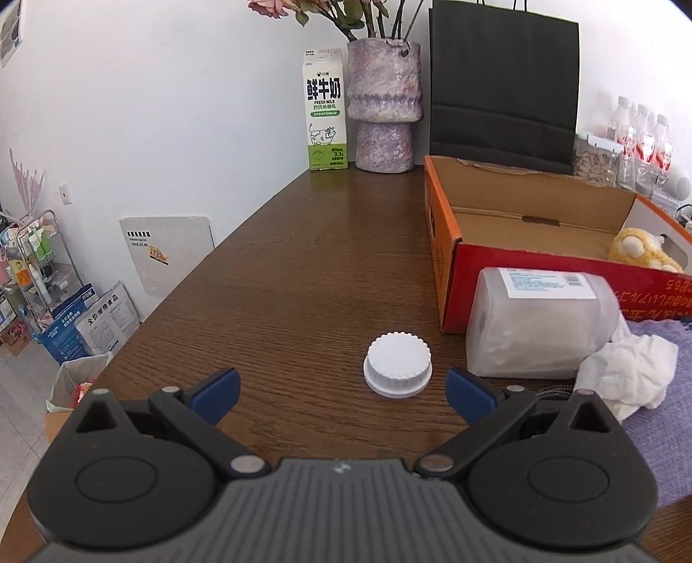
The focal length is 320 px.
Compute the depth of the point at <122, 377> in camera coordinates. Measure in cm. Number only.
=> 19.1
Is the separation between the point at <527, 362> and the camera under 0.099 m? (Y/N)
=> N
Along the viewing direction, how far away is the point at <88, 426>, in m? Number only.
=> 0.063
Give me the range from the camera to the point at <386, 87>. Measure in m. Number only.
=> 0.439
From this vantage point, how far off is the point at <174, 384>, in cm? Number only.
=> 18.9
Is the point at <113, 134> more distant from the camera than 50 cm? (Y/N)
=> Y
